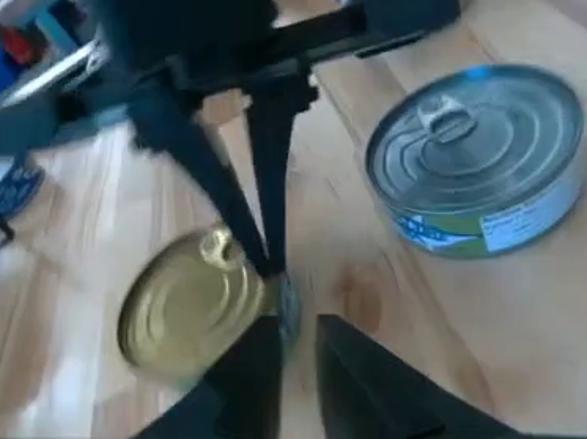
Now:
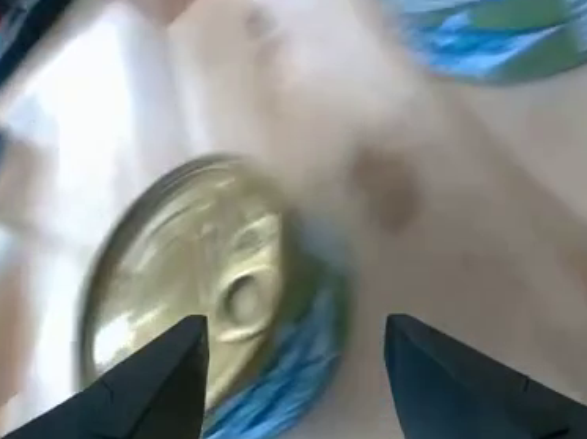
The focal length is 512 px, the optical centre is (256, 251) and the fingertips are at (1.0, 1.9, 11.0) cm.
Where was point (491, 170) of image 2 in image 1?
[425, 309]
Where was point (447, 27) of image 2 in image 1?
[412, 219]
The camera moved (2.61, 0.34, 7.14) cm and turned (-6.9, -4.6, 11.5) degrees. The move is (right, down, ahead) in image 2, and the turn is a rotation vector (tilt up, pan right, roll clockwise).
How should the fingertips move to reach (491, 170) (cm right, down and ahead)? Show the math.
In image 1: (425, 309)
Lens distortion: small
Corrected for the turn = (425, 309) rotated by (6.9, 4.6, -11.5) degrees = (474, 208)
Shift in y = 208 - 170 = 38 px
Pixels from centre = 208 - 251 = -43 px
Depth = (focal length × move down - pixels from centre × move ahead) / shift = (512 × 0.34 - (-43) × 7.14) / 38 = (174.08 - (-307.02)) / 38 = 481.1 / 38 = 12.7 cm
Right of the camera = (x - centre x) × depth / focal length = (491 - 256) × 12.7 / 512 = 5.8 cm
Down from the camera = (y - centre y) × depth / focal length = (170 - 251) × 12.7 / 512 = -2.0 cm
Offset = (right, down, depth) - fingertips = (5.8, -2.0, 12.7) - (1.0, 1.9, 11.0) = (4.8, -3.9, 1.7) cm
Between the fingers? no
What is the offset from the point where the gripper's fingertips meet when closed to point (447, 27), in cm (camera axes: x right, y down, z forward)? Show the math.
In image 1: (412, 219)
Lens distortion: small
Corrected for the turn = (412, 219) rotated by (6.9, 4.6, -11.5) degrees = (445, 118)
Shift in y = 118 - 27 = 91 px
Pixels from centre = 118 - 251 = -133 px
Depth = (focal length × move down - pixels from centre × move ahead) / shift = (512 × 0.34 - (-133) × 7.14) / 91 = (174.08 - (-949.62)) / 91 = 1123.7 / 91 = 12.3 cm
Right of the camera = (x - centre x) × depth / focal length = (447 - 256) × 12.3 / 512 = 4.6 cm
Down from the camera = (y - centre y) × depth / focal length = (27 - 251) × 12.3 / 512 = -5.4 cm
Offset = (right, down, depth) - fingertips = (4.6, -5.4, 12.3) - (1.0, 1.9, 11.0) = (3.6, -7.3, 1.3) cm
Between the fingers? no
